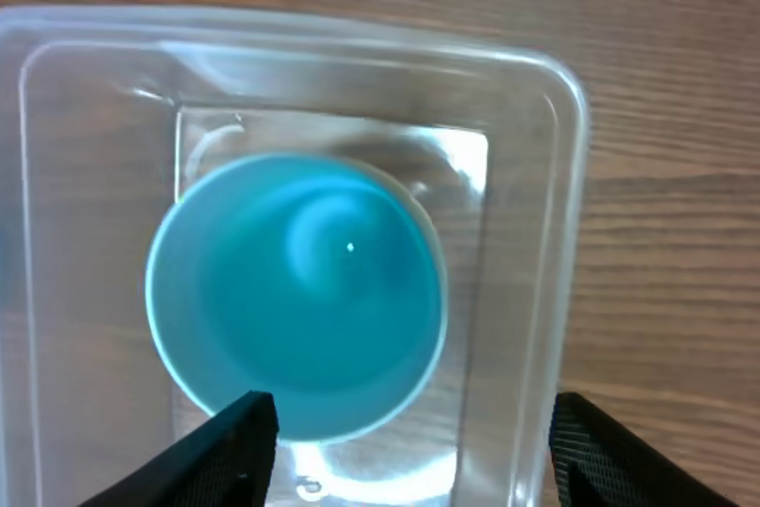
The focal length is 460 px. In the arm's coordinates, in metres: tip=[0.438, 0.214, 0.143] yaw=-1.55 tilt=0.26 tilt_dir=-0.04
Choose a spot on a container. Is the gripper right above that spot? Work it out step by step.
Container: at (123, 97)
Going straight down, the gripper lands at: (402, 271)
Error right in the image ≈ -0.141 m
Error up in the image ≈ 0.088 m
Image right, in the arm's axes = (cos(yaw), sin(yaw)) = (cos(-1.55), sin(-1.55)) = (0.021, -1.000)
Image up, in the arm's axes = (-sin(yaw), cos(yaw)) = (1.000, 0.021)
Move = error right * image right + error up * image up = -0.141 * (0.021, -1.000) + 0.088 * (1.000, 0.021) = (0.085, 0.143) m
New position = tip + move = (0.438, 0.214) + (0.085, 0.143) = (0.523, 0.357) m
Length of the move = sqrt(0.085^2 + 0.143^2) = 0.166 m
Lined up (within 0.02 m)? 0.166 >= 0.02, so no
